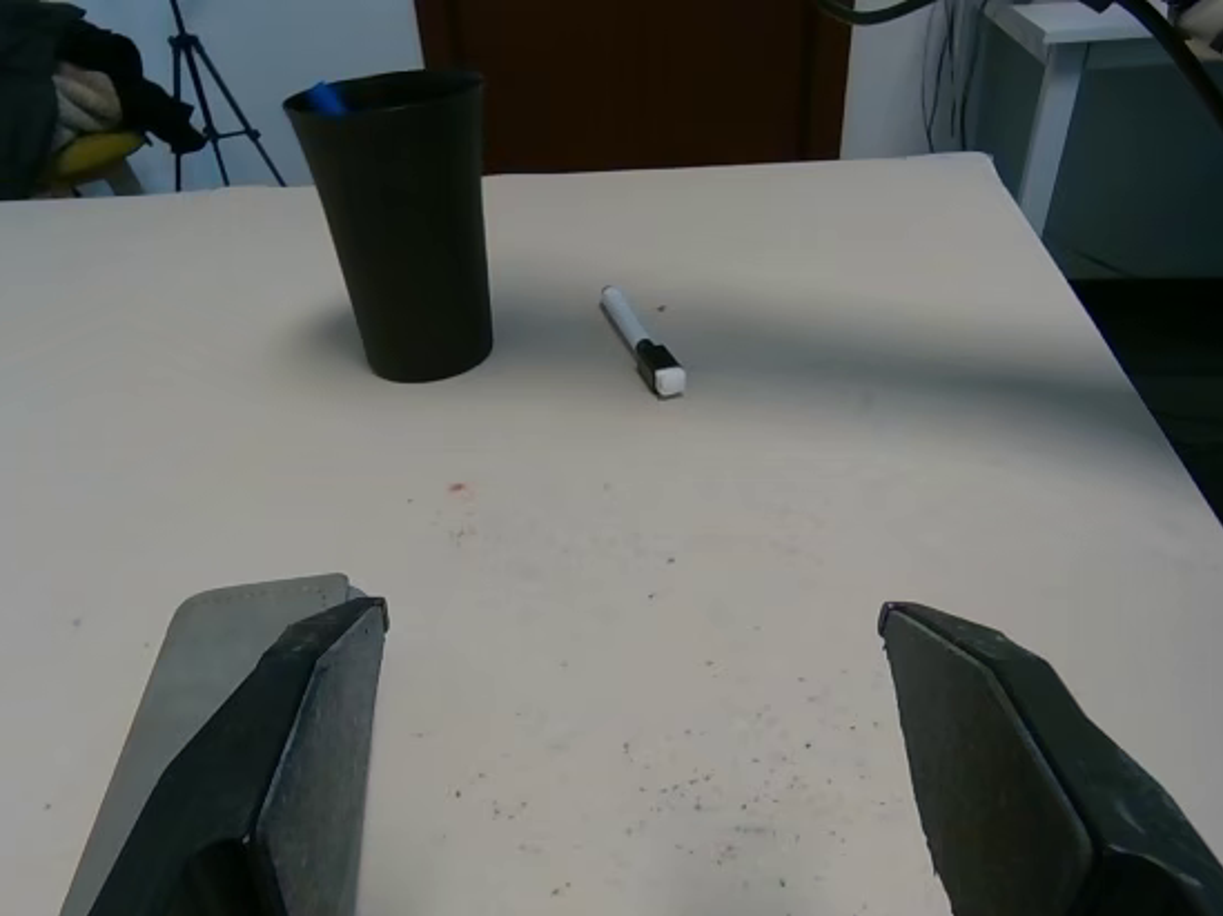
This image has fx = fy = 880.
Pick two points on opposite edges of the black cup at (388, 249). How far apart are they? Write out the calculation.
Real size ~ 13.2 cm
Edge pixels: (382, 75), (393, 380)
Size in the image = sqrt((393 - 382)**2 + (380 - 75)**2) = 305 px
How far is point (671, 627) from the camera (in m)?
0.249
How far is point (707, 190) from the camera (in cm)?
56.5
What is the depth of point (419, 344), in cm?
37.9
